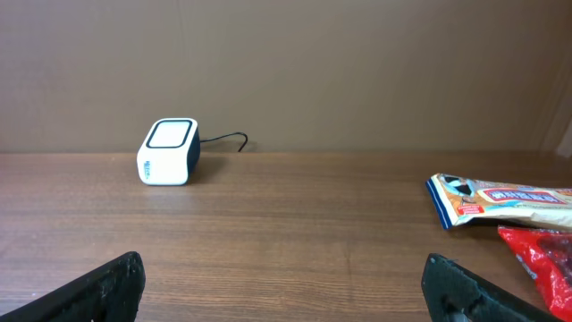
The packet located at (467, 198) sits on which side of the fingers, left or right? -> right
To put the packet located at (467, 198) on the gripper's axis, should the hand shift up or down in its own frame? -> down
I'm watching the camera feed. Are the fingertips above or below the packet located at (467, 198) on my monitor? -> below
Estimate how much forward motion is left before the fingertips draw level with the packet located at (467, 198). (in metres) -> 0.276 m
